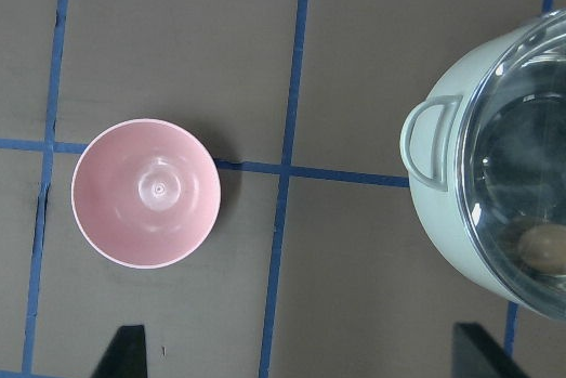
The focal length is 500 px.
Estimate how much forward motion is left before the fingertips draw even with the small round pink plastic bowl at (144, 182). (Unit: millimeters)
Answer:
Estimated 341 mm.
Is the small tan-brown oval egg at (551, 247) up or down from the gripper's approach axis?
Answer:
You'd move down.
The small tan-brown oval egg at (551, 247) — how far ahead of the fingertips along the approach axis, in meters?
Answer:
About 0.272 m, forward only.
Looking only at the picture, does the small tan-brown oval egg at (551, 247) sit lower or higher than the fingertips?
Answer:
The small tan-brown oval egg at (551, 247) is higher in the picture.
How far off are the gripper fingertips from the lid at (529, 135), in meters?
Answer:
roughly 0.383 m
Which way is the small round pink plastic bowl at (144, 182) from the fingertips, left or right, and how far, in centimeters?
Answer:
Probably 12.5 cm left.
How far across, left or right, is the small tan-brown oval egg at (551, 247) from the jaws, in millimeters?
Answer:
Close to 244 mm right.
